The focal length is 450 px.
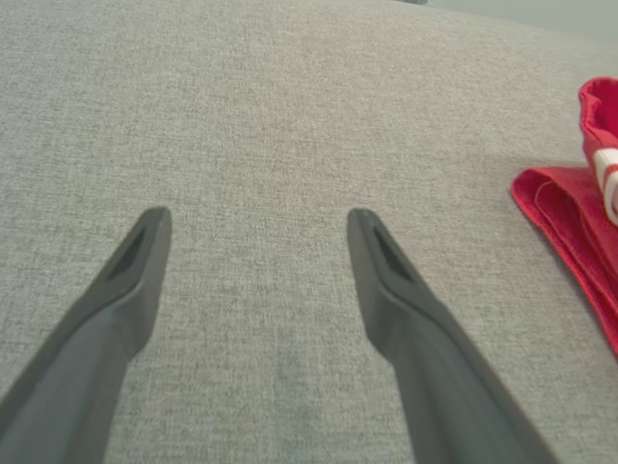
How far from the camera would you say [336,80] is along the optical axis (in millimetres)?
232

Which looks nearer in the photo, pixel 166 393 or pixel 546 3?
pixel 166 393

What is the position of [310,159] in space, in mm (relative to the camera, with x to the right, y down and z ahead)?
(1, -31, 188)

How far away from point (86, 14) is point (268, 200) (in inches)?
6.30

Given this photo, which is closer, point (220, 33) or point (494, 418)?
point (494, 418)

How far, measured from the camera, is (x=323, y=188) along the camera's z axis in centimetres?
18.0

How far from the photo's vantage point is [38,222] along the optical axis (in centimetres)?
13.7

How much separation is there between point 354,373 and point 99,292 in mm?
87

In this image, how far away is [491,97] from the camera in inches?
10.14

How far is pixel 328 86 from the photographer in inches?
8.93

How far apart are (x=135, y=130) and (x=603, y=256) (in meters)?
0.189

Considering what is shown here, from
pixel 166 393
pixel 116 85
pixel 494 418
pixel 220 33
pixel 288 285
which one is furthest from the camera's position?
pixel 220 33

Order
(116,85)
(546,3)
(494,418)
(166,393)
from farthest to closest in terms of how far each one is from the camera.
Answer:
(546,3) → (116,85) → (166,393) → (494,418)

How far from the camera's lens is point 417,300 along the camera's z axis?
8.4 centimetres

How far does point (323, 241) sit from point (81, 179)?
0.091 meters

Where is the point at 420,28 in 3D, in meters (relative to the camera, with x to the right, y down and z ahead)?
(0.075, -0.136, 0.300)

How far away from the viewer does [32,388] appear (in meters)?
0.061

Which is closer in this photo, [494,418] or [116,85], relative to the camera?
[494,418]

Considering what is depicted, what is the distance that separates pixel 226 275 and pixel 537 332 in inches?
4.27

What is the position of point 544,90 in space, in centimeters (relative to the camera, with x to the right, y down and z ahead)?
(14.1, -8.6, 28.0)

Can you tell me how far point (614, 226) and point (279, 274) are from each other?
0.429 ft

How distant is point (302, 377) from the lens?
0.134 metres

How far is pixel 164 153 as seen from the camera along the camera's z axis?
0.555 feet
